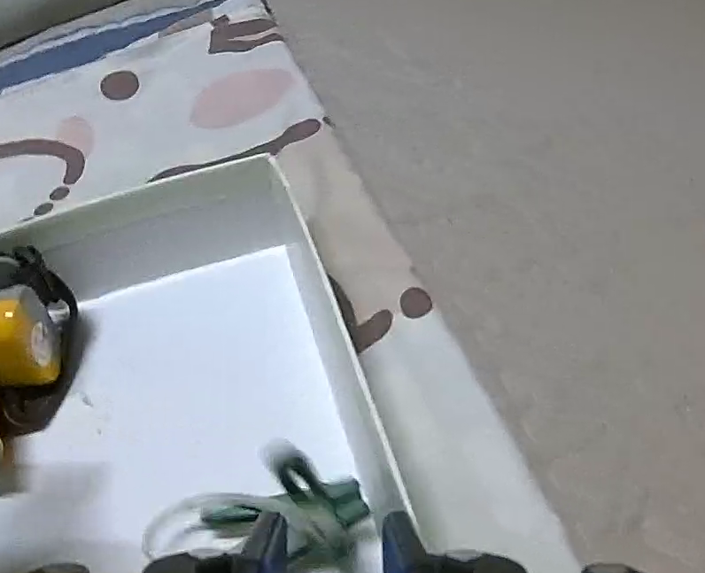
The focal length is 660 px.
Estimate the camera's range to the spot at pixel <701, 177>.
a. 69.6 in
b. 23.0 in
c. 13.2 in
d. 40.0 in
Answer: c.
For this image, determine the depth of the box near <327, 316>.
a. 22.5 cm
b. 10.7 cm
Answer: a.
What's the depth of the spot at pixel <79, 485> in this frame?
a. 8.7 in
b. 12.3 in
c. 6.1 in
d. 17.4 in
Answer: a.
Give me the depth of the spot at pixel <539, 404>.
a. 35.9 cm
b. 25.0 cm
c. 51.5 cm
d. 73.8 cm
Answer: b.
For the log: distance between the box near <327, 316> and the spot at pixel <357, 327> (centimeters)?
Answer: 2.2 cm
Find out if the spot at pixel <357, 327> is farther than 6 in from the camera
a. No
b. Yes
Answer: b.
